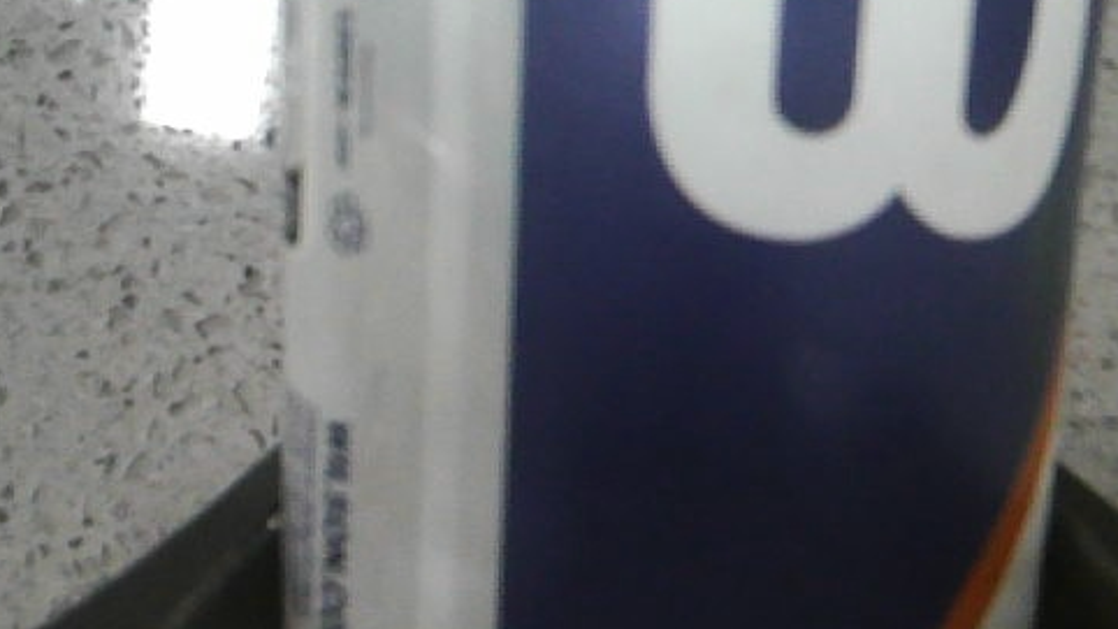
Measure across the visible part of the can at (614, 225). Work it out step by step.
Actual size ~ 5.4 cm
Edge pixels: (295, 225), (1070, 225)
Apparent size = 1070 - 295 = 775 px
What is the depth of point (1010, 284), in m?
0.078
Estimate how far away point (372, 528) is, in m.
0.073
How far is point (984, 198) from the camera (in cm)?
7.5
